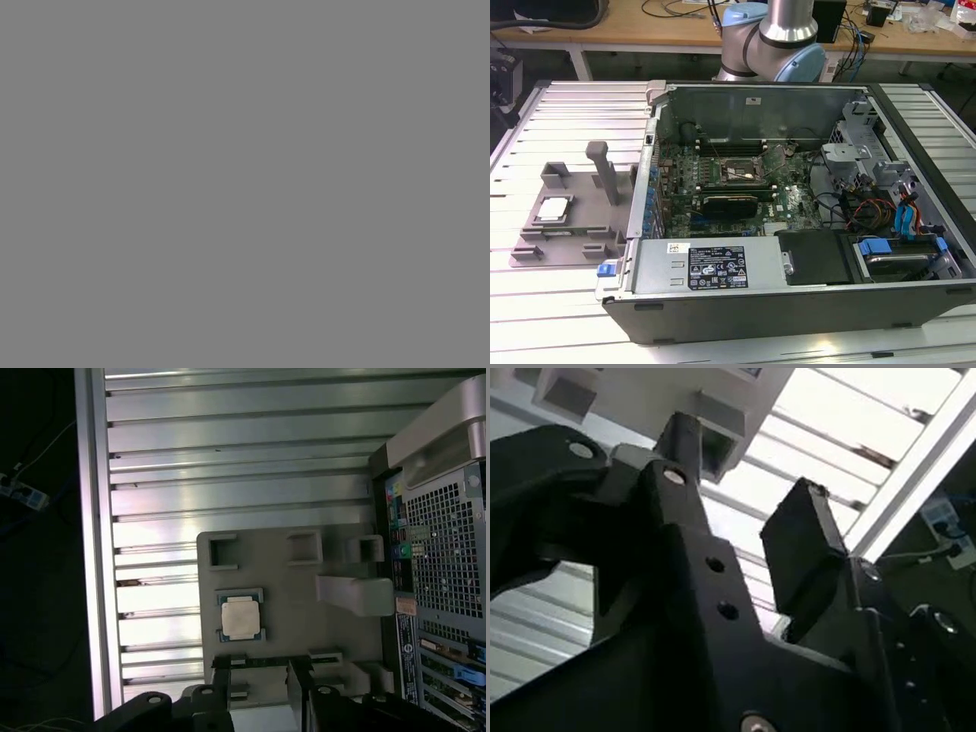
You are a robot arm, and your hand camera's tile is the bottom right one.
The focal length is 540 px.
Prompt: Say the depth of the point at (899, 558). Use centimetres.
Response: ~145.9 centimetres

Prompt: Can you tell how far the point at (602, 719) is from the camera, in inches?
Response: ~2.6 inches

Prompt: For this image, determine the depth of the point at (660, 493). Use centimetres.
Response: ~10.2 centimetres

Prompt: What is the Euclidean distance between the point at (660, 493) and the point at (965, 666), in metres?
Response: ~0.067 metres

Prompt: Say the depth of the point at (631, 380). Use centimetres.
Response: ~34.2 centimetres

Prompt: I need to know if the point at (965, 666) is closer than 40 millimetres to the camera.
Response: no

